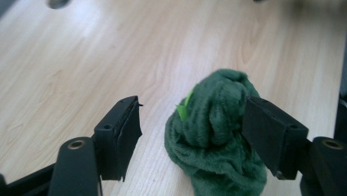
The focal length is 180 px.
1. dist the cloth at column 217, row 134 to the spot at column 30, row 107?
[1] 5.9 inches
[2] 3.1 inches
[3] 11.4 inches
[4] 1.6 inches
[3]
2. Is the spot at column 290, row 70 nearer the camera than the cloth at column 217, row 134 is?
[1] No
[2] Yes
[1]
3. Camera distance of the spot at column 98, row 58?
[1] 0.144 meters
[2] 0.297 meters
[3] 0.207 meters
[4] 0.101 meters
[2]
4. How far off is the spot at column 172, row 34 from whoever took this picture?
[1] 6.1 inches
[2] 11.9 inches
[2]
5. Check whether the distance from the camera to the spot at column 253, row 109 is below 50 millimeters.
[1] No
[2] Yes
[1]
